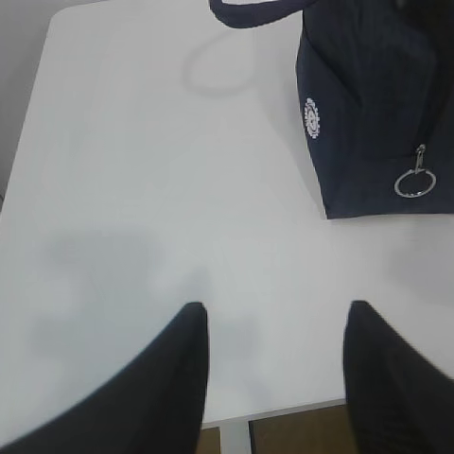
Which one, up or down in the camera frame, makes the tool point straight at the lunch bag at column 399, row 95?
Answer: up
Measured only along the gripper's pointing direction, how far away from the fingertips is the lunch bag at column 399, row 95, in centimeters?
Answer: 21.0
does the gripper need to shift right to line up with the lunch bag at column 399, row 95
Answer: Yes
